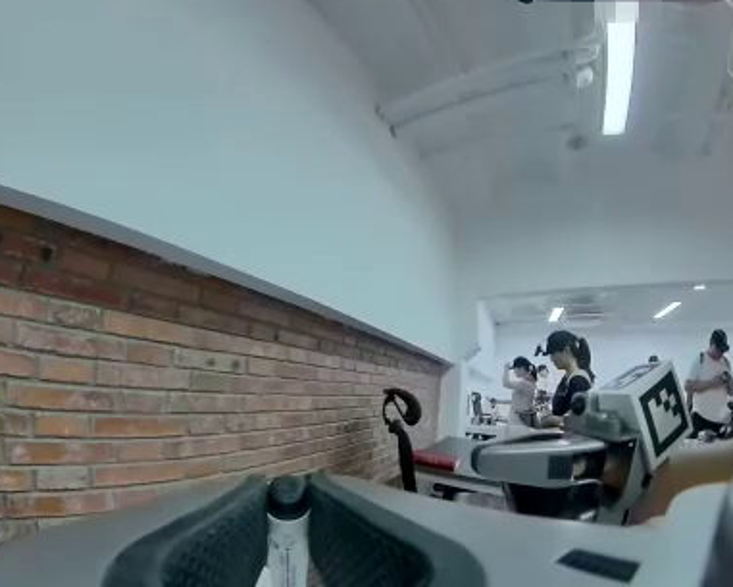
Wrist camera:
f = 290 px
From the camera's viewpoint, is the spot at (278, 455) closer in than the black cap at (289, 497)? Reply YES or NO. NO.
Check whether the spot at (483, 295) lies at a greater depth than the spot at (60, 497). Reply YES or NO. YES.
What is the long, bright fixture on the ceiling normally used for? Lighting the room
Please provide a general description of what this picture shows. The picture shows a wide-angle view of a white-ceilinged indoor workspace with a brick wall on the left, dark gripper fingers around a small cylindrical object in the foreground, and several people, some wearing caps, in the background on the right.
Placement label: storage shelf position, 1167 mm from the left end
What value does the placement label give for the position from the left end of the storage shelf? 1167 mm
